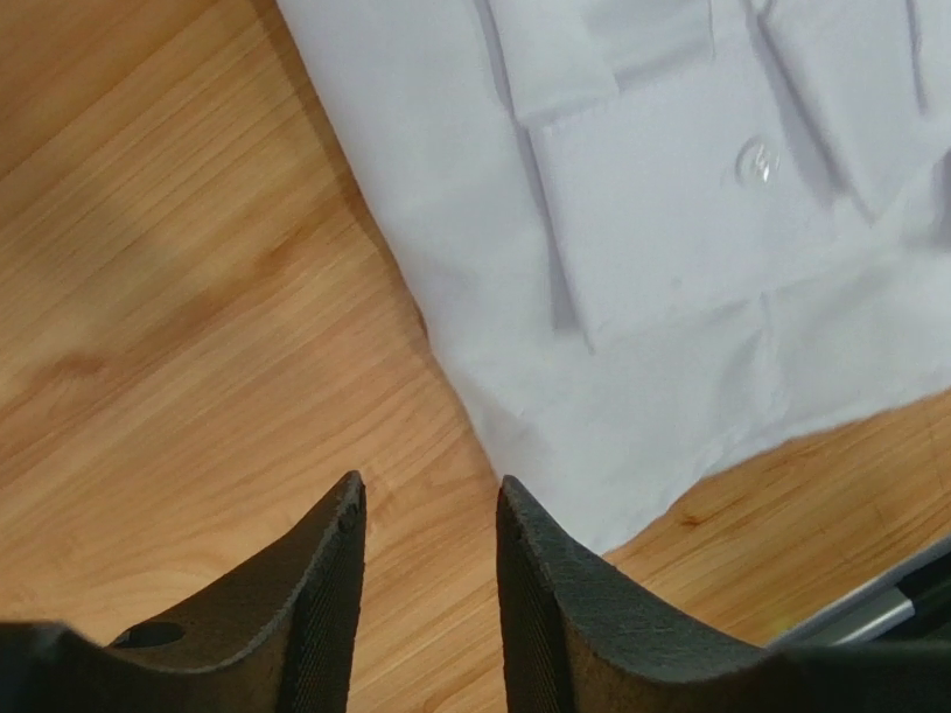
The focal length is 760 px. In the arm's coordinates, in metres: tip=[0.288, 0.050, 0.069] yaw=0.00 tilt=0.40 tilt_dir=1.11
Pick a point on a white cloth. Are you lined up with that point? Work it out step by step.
White cloth: pixel (757, 194)
Going straight down, the gripper lands at: (388, 355)
Gap right in the picture ≈ 0.100 m
Gap up in the picture ≈ 0.039 m
Picture right, in the arm's axes = (cos(yaw), sin(yaw)) = (cos(0.00), sin(0.00)) = (1.000, 0.000)
Picture up, in the arm's axes = (-sin(yaw), cos(yaw)) = (0.000, 1.000)
Move = gap right × picture right + gap up × picture up = 0.100 × (1.000, 0.000) + 0.039 × (0.000, 1.000) = (0.100, 0.039) m
New position = tip + move = (0.288, 0.050) + (0.100, 0.039) = (0.388, 0.089) m
Length of the move = √(0.100² + 0.039²) = 0.107 m
Lined up (within 0.02 m)? 0.107 ≥ 0.02, so no
